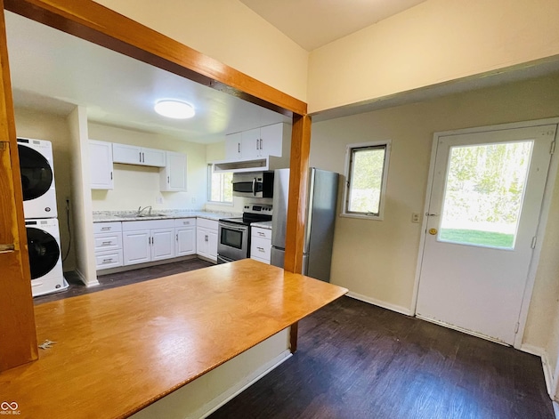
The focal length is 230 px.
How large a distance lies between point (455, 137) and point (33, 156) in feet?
14.8

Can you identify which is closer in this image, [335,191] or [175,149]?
[335,191]

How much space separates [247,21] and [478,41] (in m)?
1.07

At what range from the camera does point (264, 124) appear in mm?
3479

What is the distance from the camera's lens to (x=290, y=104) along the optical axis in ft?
4.76

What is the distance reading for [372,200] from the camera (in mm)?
2950

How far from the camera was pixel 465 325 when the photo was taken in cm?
239

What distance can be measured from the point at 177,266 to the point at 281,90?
3619 mm

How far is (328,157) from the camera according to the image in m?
3.28

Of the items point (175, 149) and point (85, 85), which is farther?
point (175, 149)

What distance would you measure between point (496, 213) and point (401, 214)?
0.82m

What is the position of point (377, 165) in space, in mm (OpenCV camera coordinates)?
(1238, -561, 2901)

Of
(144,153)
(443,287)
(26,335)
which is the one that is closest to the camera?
(26,335)

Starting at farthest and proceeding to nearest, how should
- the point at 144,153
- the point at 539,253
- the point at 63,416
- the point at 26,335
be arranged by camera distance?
the point at 144,153 → the point at 539,253 → the point at 26,335 → the point at 63,416

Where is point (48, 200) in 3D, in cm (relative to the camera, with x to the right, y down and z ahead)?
(-267, -10, 263)

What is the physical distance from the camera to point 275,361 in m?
1.84

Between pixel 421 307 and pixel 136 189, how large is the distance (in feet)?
15.4

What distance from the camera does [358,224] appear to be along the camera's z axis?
3.05 meters

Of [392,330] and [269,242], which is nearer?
[392,330]

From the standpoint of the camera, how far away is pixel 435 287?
8.30 feet

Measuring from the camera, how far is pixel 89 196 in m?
2.88

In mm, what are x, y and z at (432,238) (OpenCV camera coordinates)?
(1673, 323, 2530)

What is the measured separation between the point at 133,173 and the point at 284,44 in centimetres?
377
